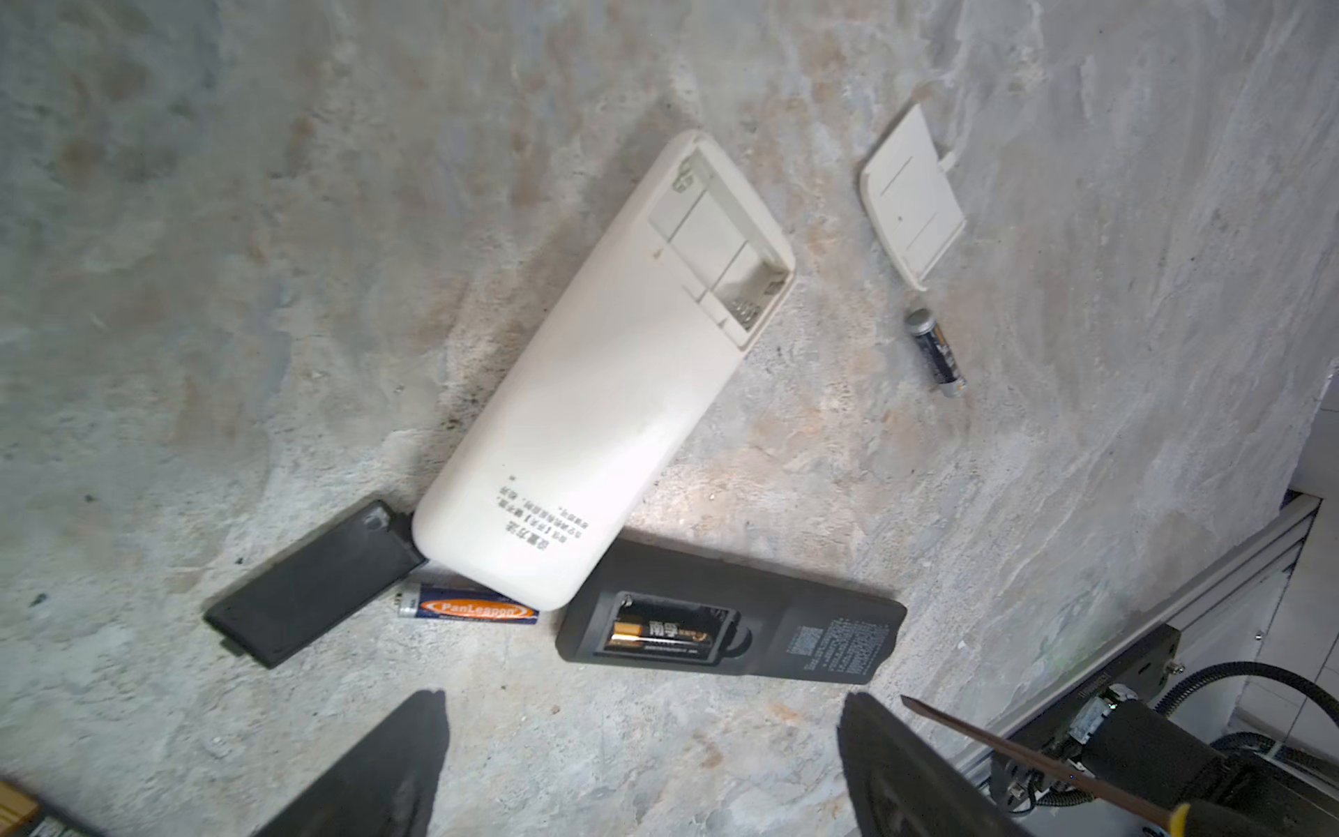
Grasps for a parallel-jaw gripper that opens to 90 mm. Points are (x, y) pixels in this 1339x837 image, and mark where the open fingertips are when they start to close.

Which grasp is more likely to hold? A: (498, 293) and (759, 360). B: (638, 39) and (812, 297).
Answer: A

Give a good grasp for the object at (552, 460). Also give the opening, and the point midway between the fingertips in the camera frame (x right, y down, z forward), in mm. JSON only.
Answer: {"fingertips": [[501, 294], [689, 450]], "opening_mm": 77, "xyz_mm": [-12, -18, 145]}

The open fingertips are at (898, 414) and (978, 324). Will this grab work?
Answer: Yes

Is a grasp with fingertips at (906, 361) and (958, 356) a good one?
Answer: No

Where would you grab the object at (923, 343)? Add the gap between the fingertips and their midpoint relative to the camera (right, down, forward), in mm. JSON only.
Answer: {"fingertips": [[909, 389], [955, 329]], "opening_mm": 31, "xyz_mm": [121, -34, 198]}

